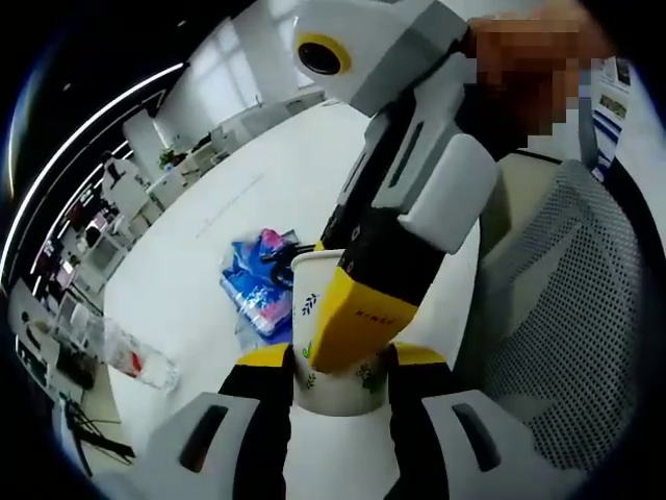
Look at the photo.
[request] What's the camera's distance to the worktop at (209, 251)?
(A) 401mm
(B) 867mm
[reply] A
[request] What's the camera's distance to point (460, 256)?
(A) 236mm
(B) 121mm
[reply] A
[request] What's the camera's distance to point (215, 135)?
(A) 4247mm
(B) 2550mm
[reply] B
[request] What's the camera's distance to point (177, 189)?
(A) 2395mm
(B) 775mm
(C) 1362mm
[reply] A
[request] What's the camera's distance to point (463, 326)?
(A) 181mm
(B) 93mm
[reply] A
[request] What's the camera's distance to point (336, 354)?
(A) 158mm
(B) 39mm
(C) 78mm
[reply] C
